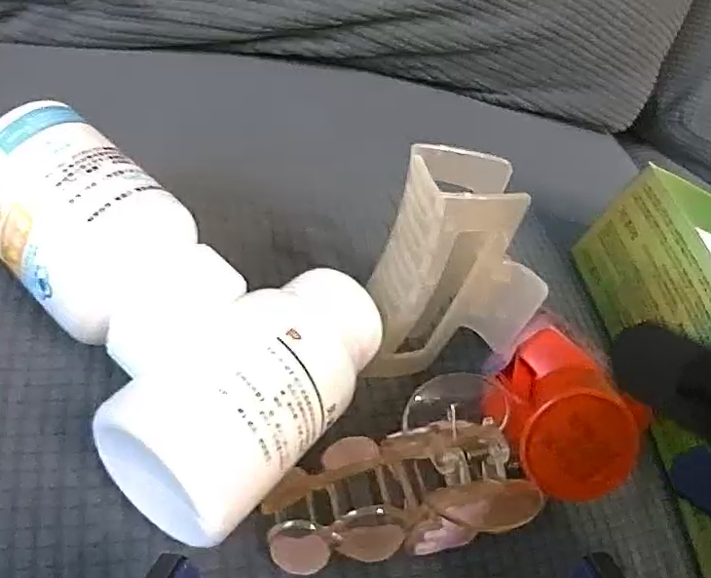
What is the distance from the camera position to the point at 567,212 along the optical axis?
345 mm

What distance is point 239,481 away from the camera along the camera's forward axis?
5.13 inches

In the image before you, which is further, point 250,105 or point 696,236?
point 250,105

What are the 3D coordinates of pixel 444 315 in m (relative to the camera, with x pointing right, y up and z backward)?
(0.029, -0.008, -0.195)

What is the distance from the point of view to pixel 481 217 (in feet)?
0.536

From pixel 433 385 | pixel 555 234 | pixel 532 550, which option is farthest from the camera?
pixel 555 234

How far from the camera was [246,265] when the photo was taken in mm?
225

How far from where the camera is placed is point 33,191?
6.03 inches

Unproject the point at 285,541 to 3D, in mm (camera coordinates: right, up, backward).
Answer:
(-19, -66, -148)

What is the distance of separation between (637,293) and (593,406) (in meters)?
0.137

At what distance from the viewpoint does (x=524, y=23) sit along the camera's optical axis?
1.174 feet

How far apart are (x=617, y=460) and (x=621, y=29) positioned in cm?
36.3

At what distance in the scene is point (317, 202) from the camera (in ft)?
0.873

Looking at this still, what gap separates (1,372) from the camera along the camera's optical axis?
161 millimetres

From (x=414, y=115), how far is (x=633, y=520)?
258 mm

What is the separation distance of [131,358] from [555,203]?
274mm

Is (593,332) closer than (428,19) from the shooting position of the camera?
Yes

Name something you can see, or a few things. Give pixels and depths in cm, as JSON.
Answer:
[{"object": "orange container", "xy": [573, 427], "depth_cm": 14.9}]
